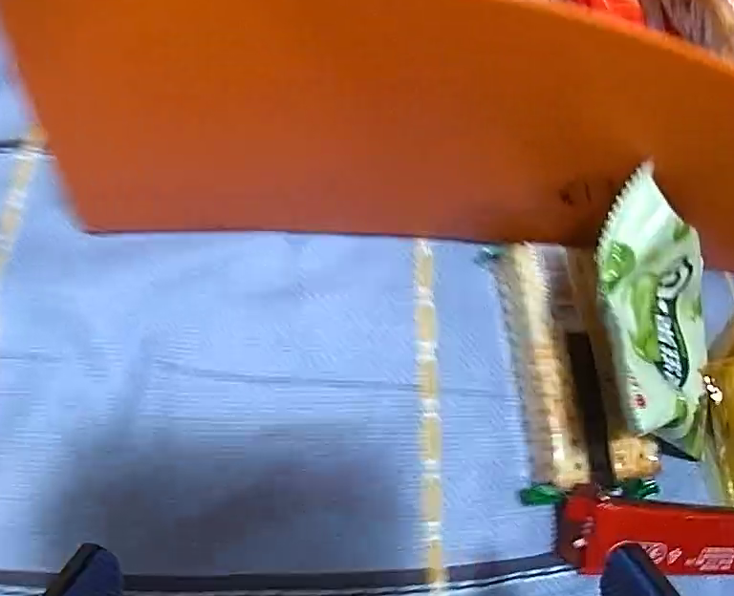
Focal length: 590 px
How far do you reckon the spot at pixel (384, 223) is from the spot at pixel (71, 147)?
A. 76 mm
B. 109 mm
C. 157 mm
B

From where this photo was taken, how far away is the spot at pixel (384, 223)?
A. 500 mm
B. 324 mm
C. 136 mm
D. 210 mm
D

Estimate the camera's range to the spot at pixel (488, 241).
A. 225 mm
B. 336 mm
A

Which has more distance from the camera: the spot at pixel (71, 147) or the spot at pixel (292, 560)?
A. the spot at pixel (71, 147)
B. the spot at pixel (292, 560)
B

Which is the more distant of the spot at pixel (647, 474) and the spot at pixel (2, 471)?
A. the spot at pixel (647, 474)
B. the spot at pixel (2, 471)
A

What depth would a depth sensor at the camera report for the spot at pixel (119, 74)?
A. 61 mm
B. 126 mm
B

